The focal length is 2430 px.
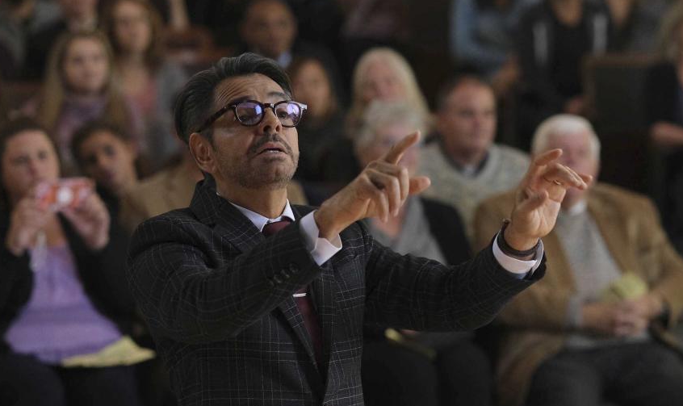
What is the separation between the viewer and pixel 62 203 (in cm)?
743

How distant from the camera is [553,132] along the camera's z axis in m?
8.51

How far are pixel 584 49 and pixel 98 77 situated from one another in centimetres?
306

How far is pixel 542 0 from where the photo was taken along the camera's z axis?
1235 cm

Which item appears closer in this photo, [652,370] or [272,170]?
[272,170]

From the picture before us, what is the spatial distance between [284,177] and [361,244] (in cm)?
37

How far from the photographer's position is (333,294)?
4046 millimetres

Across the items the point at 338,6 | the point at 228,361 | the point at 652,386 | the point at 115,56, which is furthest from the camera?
the point at 338,6

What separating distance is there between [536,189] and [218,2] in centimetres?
1052

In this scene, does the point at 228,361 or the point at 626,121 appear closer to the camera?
the point at 228,361

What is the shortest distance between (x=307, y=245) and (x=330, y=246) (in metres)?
0.04

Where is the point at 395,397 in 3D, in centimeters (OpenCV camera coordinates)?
(17, 60, 748)

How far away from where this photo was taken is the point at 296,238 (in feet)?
11.4

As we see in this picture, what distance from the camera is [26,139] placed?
7.70m

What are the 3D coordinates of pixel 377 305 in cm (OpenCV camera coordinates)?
(6, 18, 429)

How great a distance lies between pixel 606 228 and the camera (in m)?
8.42

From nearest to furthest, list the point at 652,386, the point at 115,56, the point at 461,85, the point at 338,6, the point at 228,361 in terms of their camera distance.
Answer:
the point at 228,361, the point at 652,386, the point at 461,85, the point at 115,56, the point at 338,6

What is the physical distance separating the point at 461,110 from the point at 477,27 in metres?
3.75

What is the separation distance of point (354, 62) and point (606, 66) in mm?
1930

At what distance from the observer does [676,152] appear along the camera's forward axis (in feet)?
35.9

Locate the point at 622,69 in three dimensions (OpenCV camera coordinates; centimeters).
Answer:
(134, -64, 1161)

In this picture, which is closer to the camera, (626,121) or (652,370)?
(652,370)

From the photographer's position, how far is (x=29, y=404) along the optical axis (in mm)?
7039
